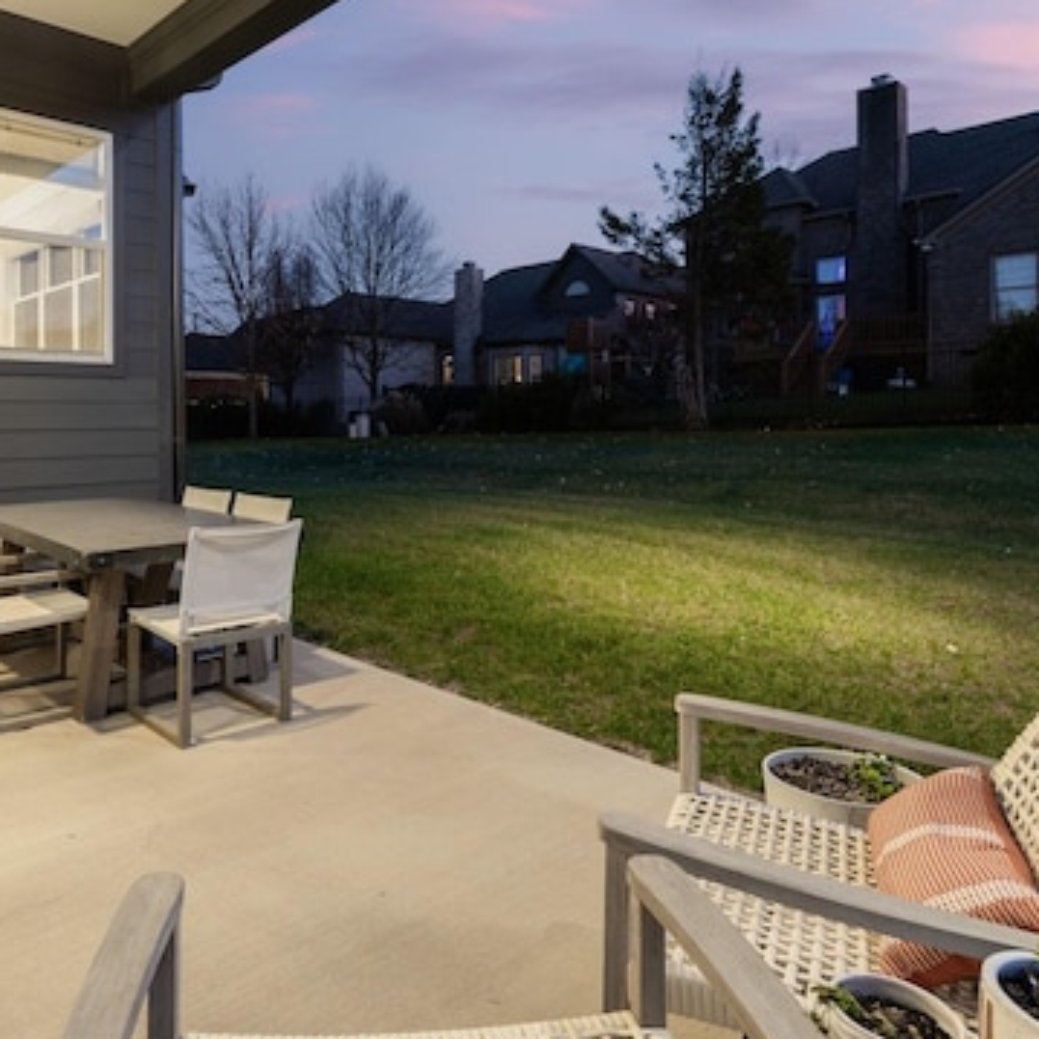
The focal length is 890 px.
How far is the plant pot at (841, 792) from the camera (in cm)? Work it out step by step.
Endpoints: (762, 757), (898, 791)
True size ~ 33.7 cm
Size in pixels = sqrt((898 - 762)**2 + (791 - 757)**2) = 140 px
Distance = focal length * true size / size in pixels = 890 * 33.7 / 140 = 214.2 cm
